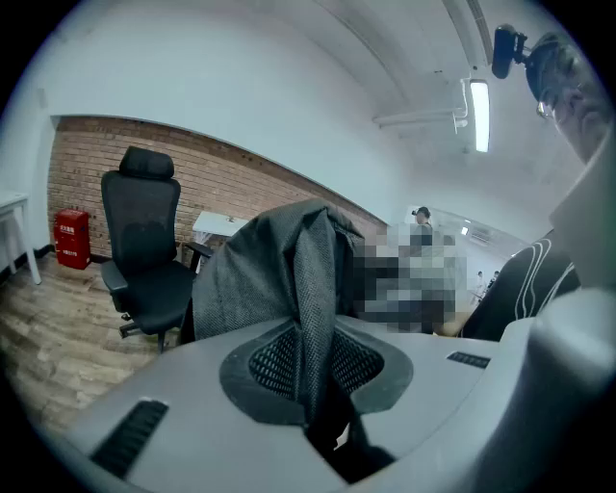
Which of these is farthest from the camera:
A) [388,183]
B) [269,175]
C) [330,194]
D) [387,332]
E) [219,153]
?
[388,183]

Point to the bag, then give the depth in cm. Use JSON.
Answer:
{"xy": [314, 317], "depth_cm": 8.7}

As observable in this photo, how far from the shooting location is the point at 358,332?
7.5cm

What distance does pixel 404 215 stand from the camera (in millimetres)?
2987

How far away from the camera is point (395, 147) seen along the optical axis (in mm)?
2170

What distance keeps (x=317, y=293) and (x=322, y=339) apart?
31 millimetres

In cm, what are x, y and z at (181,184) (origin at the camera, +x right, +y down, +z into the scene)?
(-116.7, -55.9, 101.8)

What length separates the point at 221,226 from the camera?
0.97m

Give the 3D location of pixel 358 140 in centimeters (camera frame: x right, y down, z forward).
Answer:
(69.5, -148.0, 172.0)

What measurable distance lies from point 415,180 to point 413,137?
3.273 ft

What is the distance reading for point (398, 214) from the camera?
305.7 cm

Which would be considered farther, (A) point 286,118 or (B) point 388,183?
(B) point 388,183

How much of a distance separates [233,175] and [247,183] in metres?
0.17

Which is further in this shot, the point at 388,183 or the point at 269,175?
the point at 388,183

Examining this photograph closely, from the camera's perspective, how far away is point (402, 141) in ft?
7.33

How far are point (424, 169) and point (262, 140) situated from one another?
11.193ft

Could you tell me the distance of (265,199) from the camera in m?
1.54

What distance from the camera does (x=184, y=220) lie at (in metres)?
1.14
